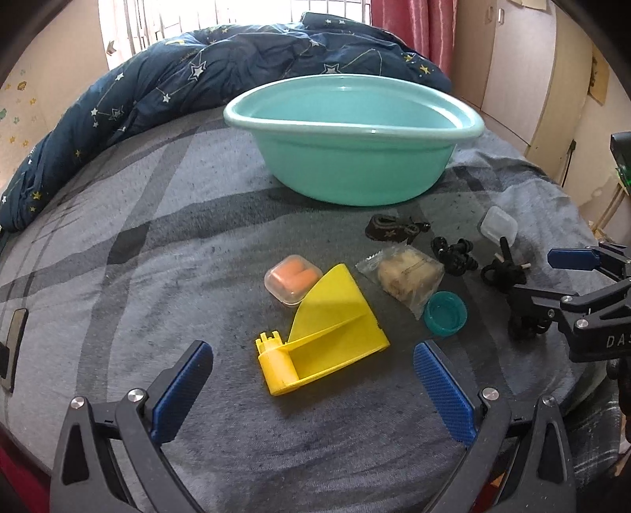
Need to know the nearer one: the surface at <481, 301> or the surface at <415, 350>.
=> Depth-wise, of the surface at <481, 301> and the surface at <415, 350>, the nearer is the surface at <415, 350>.
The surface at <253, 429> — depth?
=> Looking through the camera, the surface at <253, 429> is about 115mm away.
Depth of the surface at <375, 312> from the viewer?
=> The distance from the camera to the surface at <375, 312> is 156mm.
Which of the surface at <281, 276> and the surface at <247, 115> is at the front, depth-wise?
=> Comparing the surface at <281, 276> and the surface at <247, 115>, the smaller distance from the camera belongs to the surface at <281, 276>.
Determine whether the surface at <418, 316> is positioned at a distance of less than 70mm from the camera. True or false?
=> False.
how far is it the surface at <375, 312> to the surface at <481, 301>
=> The Euclidean distance from the surface at <375, 312> to the surface at <481, 301> measures 89mm.
